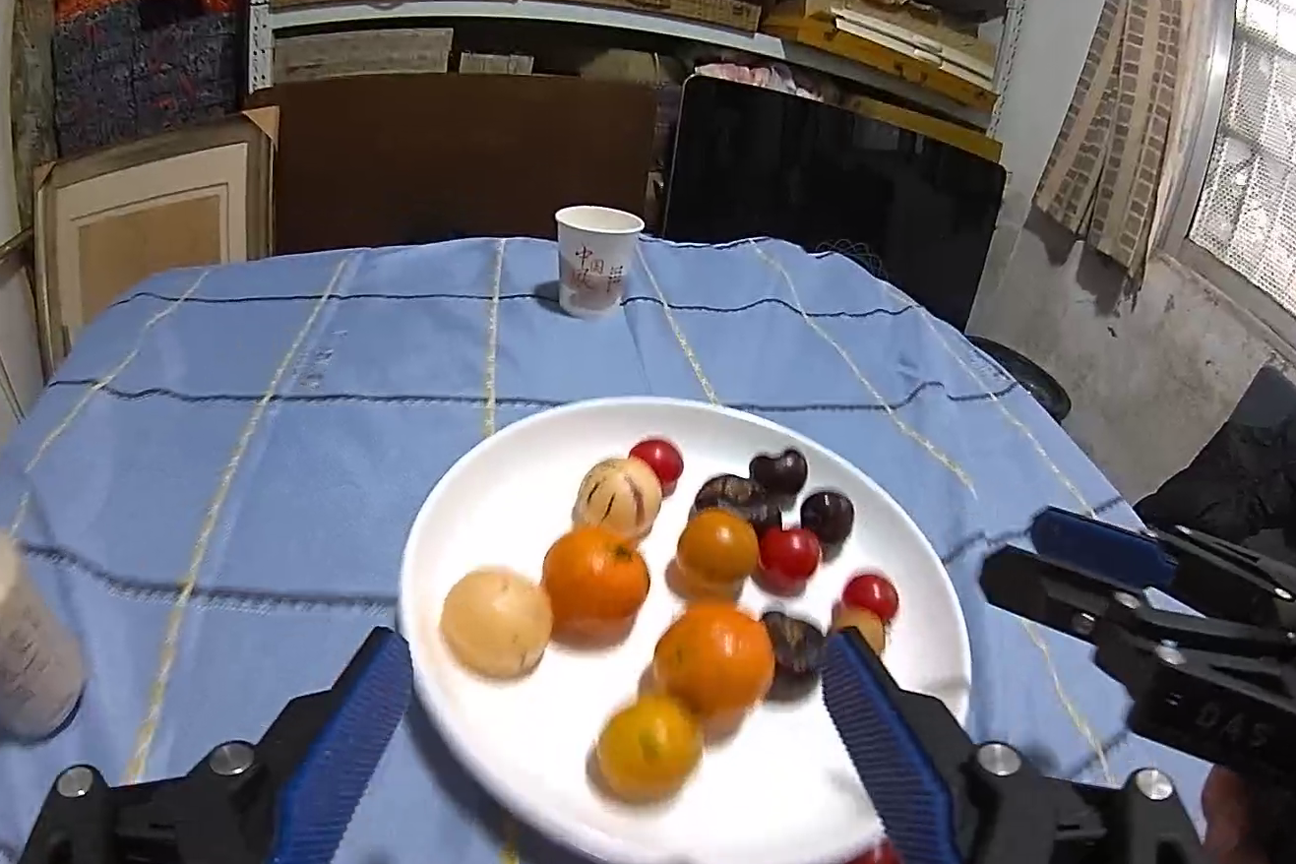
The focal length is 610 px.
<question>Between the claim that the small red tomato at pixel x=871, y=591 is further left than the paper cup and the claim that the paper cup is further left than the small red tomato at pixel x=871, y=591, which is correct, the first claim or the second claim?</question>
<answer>The second claim.</answer>
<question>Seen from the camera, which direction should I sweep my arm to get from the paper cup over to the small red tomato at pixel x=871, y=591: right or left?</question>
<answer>Right.</answer>
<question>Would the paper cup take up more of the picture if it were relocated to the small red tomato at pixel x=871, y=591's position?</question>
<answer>Yes.</answer>
